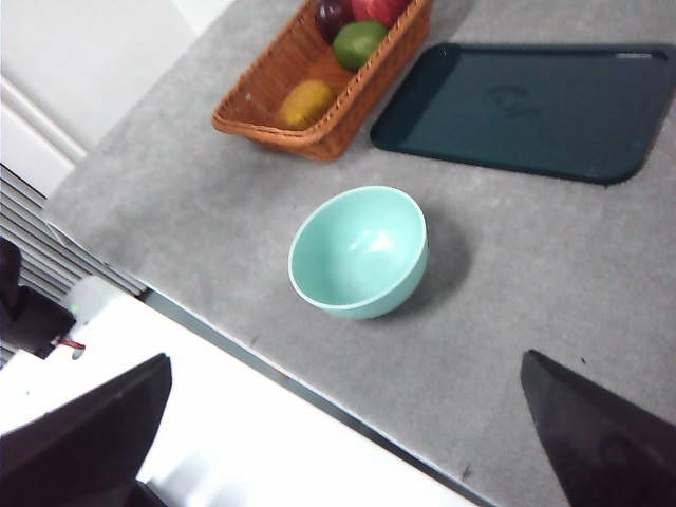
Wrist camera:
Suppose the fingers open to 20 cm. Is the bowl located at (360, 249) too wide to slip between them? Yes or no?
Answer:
No
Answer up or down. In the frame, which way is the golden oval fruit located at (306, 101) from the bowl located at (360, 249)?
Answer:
Up
